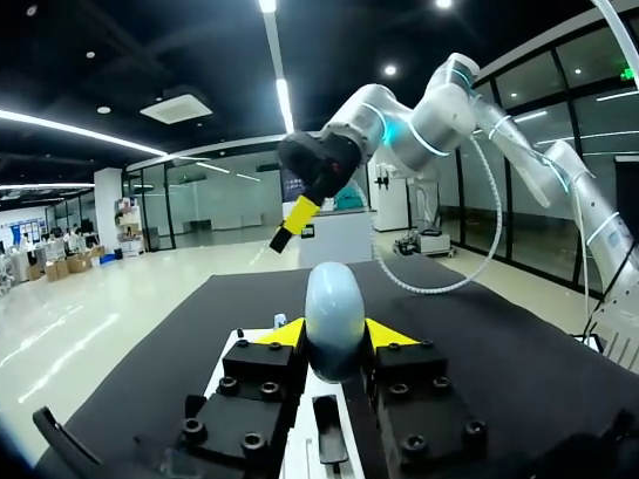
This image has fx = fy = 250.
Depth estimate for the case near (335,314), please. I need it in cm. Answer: 9.3 cm.
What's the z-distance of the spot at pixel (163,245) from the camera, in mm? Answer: 4931 mm.
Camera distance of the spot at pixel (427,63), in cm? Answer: 234.7 cm.
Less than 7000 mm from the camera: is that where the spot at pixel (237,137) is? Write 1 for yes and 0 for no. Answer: 1
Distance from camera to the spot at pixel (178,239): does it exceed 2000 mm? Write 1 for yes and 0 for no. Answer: 1
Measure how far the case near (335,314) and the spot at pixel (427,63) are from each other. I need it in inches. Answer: 136.7 in.
